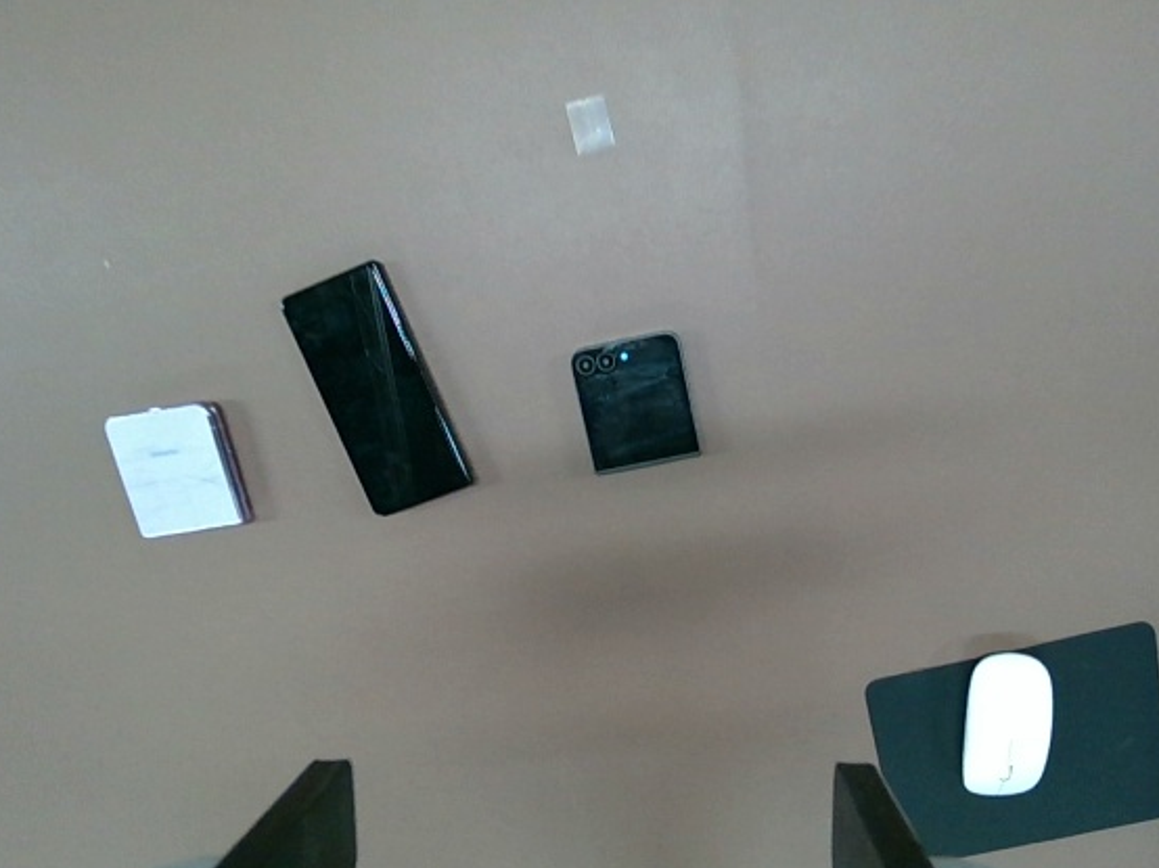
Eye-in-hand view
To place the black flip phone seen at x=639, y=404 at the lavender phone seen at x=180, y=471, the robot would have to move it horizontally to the left in the image.
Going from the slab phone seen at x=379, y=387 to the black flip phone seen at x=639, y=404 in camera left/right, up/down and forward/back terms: 7in to the right, 0in down and 0in back.
